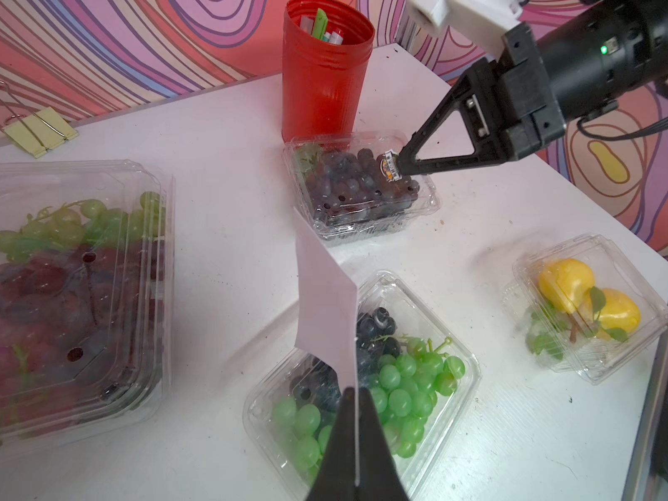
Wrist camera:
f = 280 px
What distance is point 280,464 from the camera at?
0.239 metres.

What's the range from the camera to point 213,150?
0.399 metres.

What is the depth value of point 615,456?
0.283 metres.

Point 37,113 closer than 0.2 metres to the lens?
No.

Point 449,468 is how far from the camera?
0.257 metres.

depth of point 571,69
0.159 metres.

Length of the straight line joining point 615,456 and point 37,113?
0.756 metres.

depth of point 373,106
0.514 metres.

